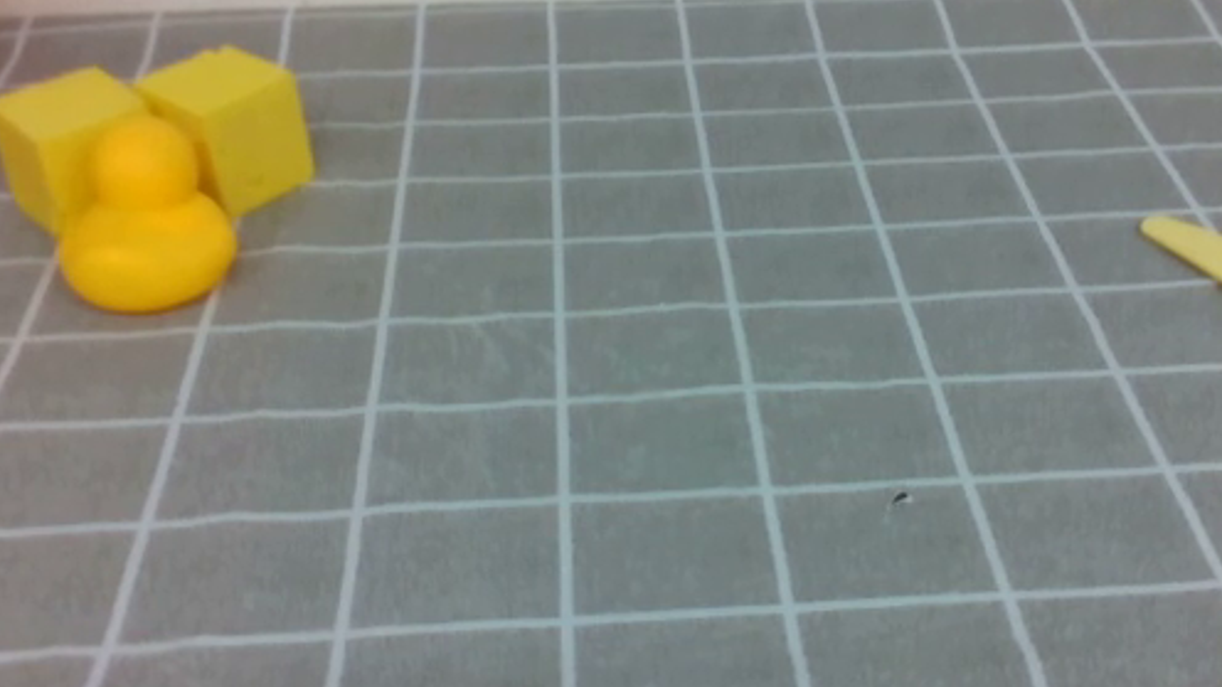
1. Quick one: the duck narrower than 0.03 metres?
no
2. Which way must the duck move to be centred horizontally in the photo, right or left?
right
